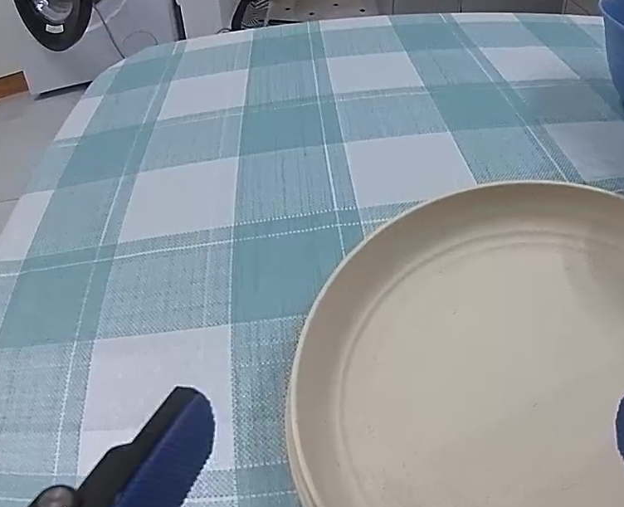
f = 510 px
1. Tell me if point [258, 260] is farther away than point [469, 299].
yes
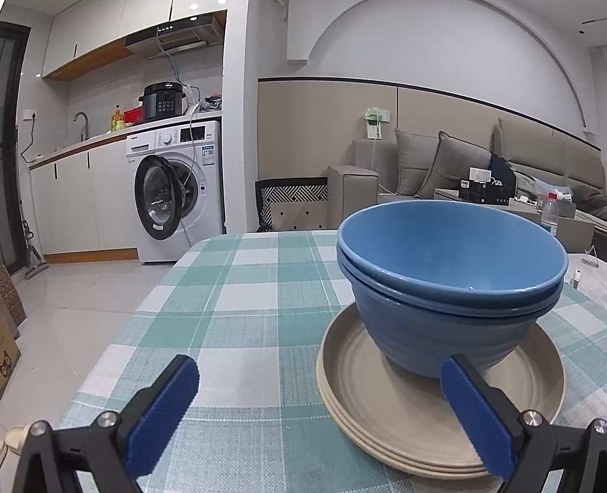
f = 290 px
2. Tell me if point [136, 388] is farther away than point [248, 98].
no
